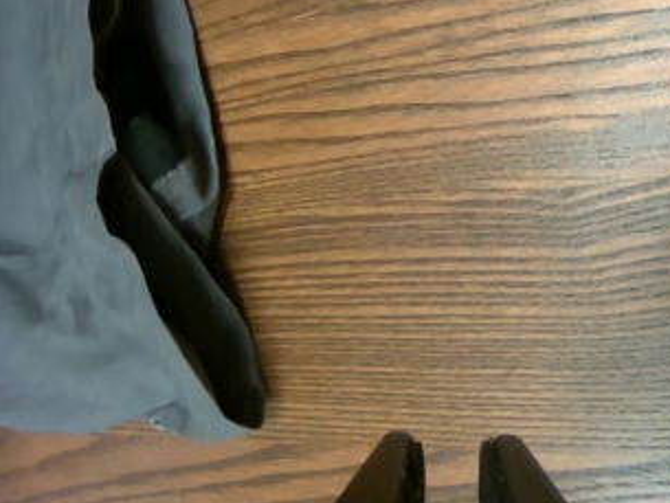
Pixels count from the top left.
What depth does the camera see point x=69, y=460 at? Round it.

38 cm

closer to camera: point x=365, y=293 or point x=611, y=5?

Point x=611, y=5

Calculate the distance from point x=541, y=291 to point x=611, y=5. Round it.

9 cm

